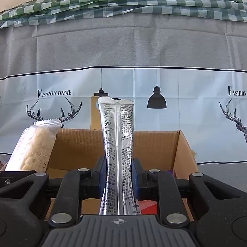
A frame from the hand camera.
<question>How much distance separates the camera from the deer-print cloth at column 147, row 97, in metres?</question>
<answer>About 0.575 metres.</answer>
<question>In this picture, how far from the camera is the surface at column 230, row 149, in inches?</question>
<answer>I'd estimate 19.3 inches.</answer>
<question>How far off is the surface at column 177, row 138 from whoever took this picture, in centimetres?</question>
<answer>34.6 centimetres from the camera.</answer>
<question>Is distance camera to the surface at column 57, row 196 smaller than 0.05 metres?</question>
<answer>no</answer>
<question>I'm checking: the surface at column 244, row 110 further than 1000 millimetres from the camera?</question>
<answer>no</answer>
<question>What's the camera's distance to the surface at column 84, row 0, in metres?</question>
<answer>It's about 0.507 metres away.</answer>
